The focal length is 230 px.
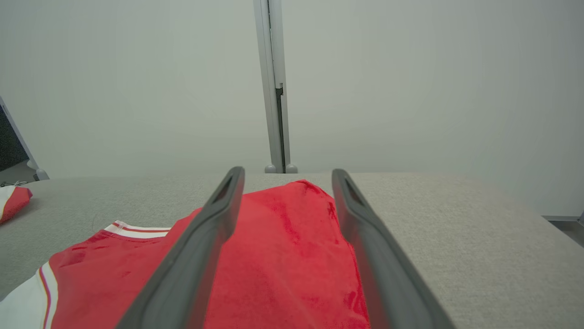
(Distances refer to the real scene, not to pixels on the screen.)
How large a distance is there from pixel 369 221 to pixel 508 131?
0.78 m

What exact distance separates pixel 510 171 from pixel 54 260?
1010 mm

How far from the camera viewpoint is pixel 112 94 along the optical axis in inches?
27.01

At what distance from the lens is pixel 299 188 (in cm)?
30.6

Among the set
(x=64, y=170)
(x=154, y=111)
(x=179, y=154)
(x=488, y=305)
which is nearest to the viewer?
(x=488, y=305)

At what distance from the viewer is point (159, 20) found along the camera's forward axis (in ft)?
1.91

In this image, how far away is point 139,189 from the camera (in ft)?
1.36

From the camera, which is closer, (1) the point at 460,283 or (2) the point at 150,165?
(1) the point at 460,283

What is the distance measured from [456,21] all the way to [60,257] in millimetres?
832

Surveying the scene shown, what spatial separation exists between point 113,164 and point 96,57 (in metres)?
0.37

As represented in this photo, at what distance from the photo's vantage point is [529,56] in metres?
0.51

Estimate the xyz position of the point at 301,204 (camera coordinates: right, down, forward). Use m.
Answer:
(0.014, 0.053, 0.284)

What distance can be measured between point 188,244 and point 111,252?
0.877ft

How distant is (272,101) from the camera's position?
2.134 ft

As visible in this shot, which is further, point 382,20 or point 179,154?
point 179,154

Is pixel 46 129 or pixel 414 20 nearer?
pixel 414 20

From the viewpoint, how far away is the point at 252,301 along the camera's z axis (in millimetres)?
166

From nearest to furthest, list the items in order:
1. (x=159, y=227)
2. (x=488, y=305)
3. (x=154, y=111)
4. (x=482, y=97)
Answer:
(x=488, y=305) < (x=159, y=227) < (x=482, y=97) < (x=154, y=111)

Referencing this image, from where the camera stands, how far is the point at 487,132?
1.969 ft

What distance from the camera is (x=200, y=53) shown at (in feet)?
2.00

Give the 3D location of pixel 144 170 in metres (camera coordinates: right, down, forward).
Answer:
(-0.525, 0.026, 0.799)

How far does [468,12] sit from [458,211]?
49.0cm

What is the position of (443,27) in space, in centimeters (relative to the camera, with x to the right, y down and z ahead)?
(36.3, -32.2, 51.3)
